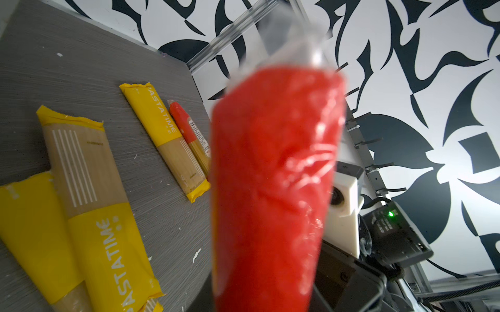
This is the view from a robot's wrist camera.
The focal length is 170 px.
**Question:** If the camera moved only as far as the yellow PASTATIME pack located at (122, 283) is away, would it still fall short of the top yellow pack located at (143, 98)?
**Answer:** yes

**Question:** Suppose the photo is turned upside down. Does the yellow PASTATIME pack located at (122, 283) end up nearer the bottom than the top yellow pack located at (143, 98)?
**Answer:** no

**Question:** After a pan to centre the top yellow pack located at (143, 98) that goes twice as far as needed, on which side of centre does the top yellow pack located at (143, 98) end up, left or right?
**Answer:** right

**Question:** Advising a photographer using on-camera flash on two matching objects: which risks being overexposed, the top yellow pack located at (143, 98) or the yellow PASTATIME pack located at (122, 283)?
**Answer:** the yellow PASTATIME pack

